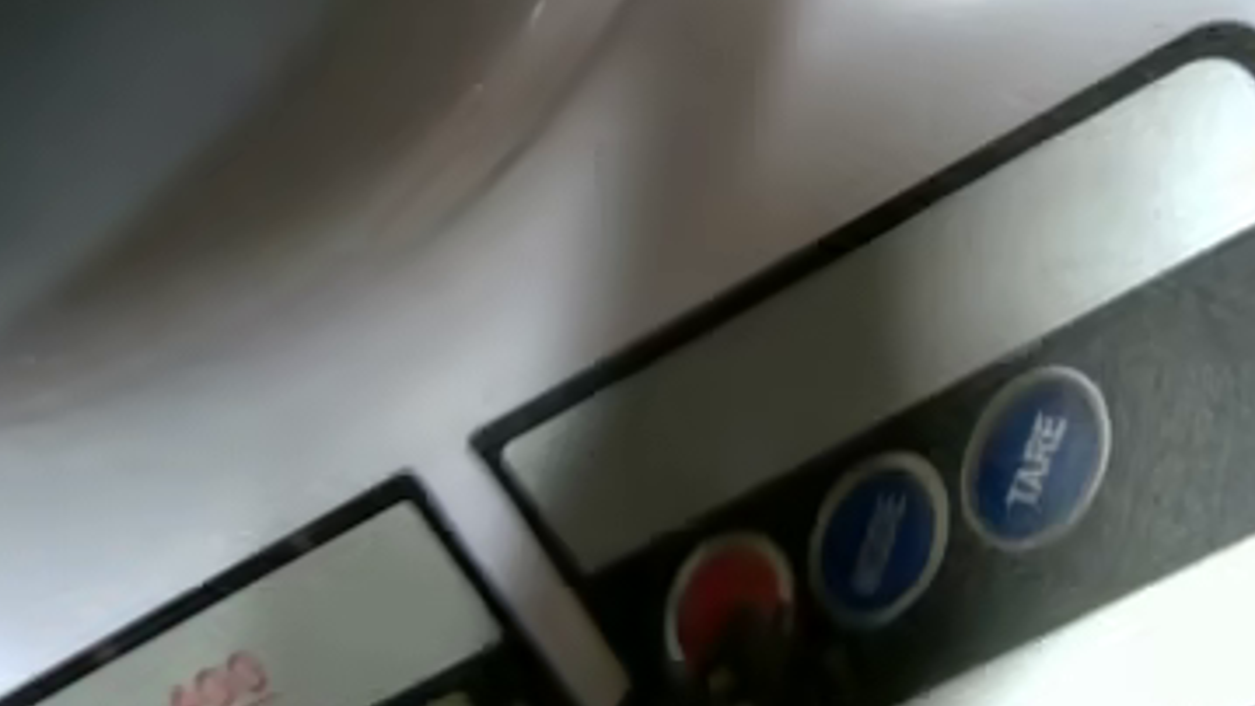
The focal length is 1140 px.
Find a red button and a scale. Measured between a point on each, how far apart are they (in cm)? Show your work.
Red button: pixel (732, 578), depth ≈ 9.4 cm
Scale: pixel (935, 316), depth ≈ 8.7 cm
Offset in the image plane ≈ 2.7 cm
Depth offset = 9.4 − 8.7 = 0.7 cm
Total distance = √(offset in the image plane² + depth offset²) = √(2.7² + 0.7²) = 2.8 cm
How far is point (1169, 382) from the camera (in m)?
0.09
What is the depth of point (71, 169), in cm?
10.0
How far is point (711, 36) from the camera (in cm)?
8.5
